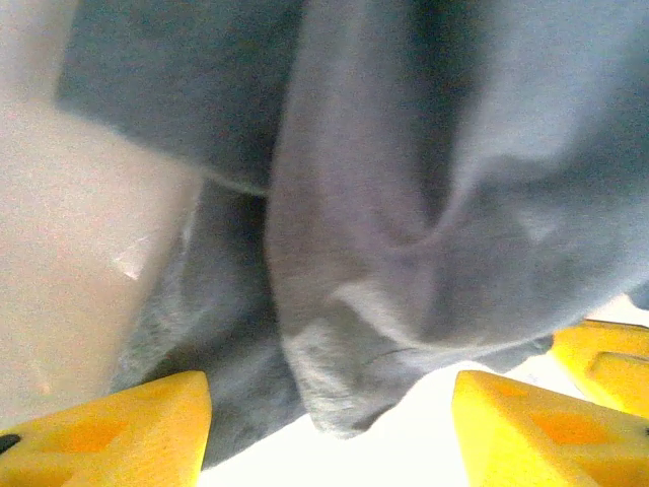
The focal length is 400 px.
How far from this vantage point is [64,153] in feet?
0.218

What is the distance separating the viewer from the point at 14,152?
0.206ft

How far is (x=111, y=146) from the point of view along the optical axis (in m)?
0.070

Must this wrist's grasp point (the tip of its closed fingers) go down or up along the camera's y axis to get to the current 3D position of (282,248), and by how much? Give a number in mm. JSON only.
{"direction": "up", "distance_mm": 34}

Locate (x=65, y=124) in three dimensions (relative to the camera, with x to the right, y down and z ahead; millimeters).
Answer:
(-43, -19, 65)

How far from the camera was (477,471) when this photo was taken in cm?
8.1

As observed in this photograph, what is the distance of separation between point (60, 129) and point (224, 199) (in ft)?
0.104

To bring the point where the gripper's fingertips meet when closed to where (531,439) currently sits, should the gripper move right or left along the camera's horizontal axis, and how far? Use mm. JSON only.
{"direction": "right", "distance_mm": 31}

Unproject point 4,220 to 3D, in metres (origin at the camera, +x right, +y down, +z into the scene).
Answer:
(-0.054, -0.004, 0.066)

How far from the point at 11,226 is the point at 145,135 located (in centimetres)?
2.7

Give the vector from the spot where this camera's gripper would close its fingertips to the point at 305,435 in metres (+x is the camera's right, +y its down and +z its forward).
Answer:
(-0.009, 0.037, 0.055)

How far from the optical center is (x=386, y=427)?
0.183 metres

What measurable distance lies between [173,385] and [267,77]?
0.214ft

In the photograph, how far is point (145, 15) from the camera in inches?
2.55

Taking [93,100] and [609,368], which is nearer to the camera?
[93,100]

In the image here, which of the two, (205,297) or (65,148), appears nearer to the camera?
(65,148)

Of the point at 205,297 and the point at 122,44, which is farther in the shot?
the point at 205,297

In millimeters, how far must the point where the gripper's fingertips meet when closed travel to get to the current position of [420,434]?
142

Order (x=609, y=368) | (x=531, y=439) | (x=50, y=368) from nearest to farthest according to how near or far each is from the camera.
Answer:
(x=531, y=439) → (x=50, y=368) → (x=609, y=368)

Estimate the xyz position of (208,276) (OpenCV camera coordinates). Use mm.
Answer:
(-26, 7, 88)

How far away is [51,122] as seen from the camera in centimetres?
6.4

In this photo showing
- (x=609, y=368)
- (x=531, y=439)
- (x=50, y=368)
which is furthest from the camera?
(x=609, y=368)

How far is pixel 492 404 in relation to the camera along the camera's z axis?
0.074 meters

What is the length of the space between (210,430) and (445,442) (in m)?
0.182

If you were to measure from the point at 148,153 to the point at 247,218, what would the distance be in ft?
0.081

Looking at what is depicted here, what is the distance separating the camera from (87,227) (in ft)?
0.242
